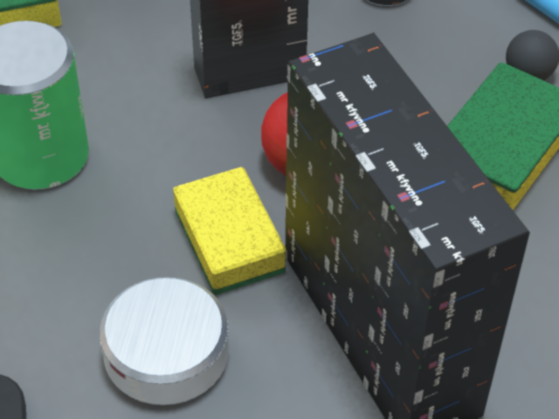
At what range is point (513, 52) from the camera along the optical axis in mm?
1023

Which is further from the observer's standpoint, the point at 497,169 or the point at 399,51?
the point at 399,51

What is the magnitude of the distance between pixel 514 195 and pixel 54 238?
0.339 meters

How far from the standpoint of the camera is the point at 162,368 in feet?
2.721

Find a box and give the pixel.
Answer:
(396, 234)

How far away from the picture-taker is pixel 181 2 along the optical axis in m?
1.106

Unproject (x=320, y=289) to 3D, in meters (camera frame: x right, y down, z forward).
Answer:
(0.028, 0.055, 0.879)

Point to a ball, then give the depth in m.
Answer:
[534, 53], 1.014 m

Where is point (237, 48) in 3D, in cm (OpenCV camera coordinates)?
(-3.3, -12.5, 99.9)

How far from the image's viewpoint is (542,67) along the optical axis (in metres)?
1.017

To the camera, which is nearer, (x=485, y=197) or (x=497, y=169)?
(x=485, y=197)

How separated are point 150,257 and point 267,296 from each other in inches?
3.61

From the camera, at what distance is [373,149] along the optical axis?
733mm

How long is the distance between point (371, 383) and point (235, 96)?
11.62 inches

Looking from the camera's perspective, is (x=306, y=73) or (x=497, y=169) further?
(x=497, y=169)

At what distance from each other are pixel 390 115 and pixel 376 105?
1.2cm

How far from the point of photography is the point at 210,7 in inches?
37.76

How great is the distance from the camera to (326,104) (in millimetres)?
756

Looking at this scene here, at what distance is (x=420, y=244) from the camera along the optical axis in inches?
27.16
